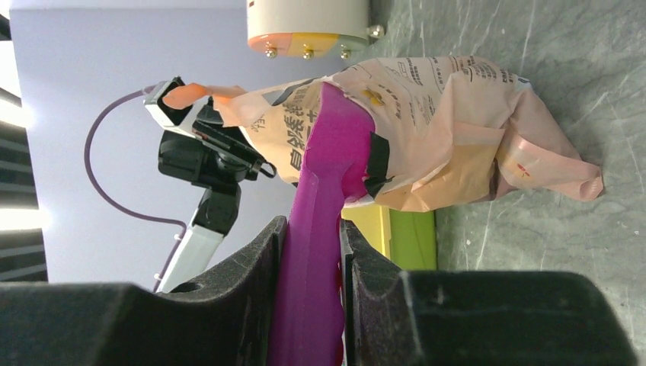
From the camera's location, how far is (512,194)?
310 millimetres

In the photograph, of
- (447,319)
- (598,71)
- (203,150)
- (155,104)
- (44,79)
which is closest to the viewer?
(447,319)

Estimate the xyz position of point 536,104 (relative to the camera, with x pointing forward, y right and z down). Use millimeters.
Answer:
(239, 151, -56)

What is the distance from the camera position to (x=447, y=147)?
223mm

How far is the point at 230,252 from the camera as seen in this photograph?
941mm

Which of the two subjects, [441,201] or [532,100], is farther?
[441,201]

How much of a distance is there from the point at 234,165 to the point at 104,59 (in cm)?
71.4

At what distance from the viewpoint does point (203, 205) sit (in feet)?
1.631

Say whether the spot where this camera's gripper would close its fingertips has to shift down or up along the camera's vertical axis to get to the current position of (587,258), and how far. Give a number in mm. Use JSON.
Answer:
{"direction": "down", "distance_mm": 37}

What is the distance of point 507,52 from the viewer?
11.94 inches

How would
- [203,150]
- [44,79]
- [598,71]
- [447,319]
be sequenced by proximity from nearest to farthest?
[447,319]
[598,71]
[203,150]
[44,79]

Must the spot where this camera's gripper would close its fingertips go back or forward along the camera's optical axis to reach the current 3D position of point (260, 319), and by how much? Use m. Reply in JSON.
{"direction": "back", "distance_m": 0.066}

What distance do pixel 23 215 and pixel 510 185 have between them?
3457 mm

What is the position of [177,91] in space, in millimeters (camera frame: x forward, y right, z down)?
(387, -178, -106)

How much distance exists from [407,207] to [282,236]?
6.99 inches

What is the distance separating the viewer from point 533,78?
0.275 m

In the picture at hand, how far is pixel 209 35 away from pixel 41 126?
1.687ft

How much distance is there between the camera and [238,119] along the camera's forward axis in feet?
0.848

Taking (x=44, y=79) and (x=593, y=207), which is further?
(x=44, y=79)

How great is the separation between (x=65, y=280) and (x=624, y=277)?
3.951ft

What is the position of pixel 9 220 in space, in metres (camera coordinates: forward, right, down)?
(2.463, -2.405, 0.295)

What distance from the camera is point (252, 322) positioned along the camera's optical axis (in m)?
0.074

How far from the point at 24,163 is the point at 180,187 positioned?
8.396 feet

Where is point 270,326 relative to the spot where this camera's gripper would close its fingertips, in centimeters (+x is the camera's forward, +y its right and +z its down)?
(-5.2, -1.1, 2.4)

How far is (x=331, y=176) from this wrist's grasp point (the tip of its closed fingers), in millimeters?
22

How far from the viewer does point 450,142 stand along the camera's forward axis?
223 millimetres
